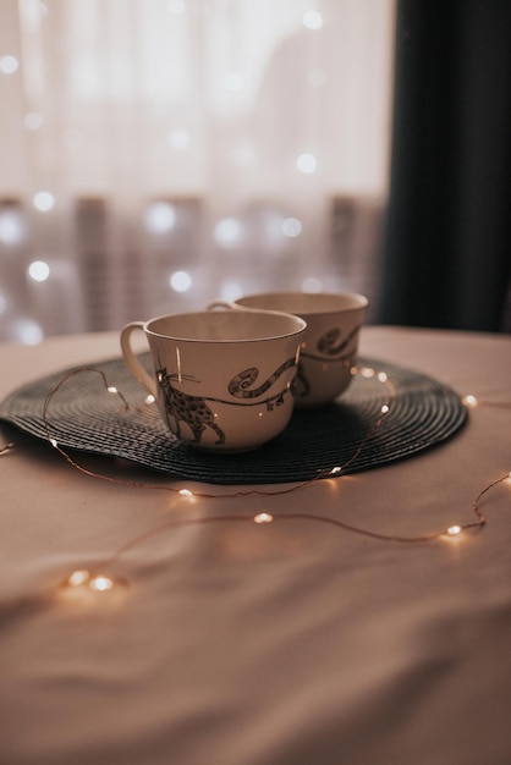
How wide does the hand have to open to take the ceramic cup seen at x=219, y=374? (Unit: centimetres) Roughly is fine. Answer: 10 centimetres
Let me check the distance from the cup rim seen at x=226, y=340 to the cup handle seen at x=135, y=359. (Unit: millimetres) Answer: 58 millimetres
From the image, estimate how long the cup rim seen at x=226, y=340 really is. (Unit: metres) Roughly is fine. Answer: 0.10 metres
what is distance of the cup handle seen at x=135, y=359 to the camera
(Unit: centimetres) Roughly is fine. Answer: 70 centimetres
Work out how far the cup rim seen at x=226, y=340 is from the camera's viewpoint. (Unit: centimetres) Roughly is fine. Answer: 70 centimetres
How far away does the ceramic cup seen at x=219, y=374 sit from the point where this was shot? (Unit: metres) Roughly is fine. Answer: 0.63 metres
